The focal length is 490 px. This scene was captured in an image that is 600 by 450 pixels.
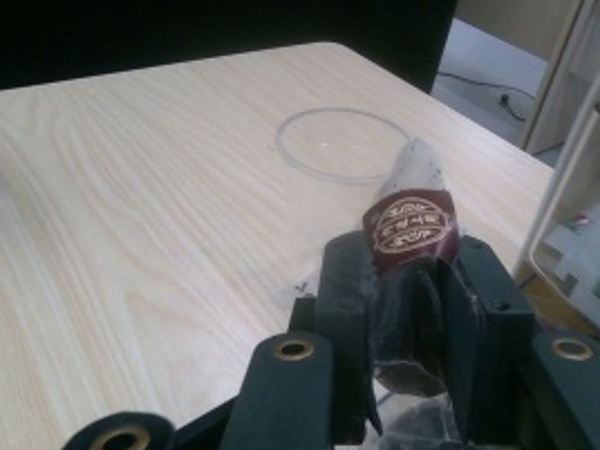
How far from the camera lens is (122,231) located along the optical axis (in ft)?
1.070

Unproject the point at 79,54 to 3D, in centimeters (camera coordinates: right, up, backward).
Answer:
(-34.8, 27.2, -82.8)

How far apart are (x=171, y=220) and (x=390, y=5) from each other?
39.90 inches

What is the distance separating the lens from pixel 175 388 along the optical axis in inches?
9.51

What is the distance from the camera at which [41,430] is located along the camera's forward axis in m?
0.226

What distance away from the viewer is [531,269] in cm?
17.0

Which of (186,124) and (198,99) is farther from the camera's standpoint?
(198,99)

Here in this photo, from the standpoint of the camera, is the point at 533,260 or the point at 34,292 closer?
the point at 533,260

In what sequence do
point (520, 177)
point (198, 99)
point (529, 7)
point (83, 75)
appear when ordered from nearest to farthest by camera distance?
point (520, 177), point (198, 99), point (83, 75), point (529, 7)

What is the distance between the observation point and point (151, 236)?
12.73 inches

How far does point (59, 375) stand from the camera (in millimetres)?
247

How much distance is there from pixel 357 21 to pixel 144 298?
3.296 feet

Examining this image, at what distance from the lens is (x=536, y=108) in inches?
58.30

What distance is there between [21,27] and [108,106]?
1.429ft

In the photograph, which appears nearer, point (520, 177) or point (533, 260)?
point (533, 260)

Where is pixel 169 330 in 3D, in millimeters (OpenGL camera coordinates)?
(-69, -56, -268)

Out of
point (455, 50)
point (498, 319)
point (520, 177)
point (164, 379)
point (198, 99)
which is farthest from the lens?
point (455, 50)

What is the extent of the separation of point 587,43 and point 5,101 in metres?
1.423

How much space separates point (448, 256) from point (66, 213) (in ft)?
1.005

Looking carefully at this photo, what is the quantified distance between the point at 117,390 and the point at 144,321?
0.136 feet

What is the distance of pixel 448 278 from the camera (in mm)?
87

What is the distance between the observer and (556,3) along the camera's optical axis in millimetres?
1307

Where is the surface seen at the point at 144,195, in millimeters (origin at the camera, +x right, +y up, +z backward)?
(-107, 20, -354)
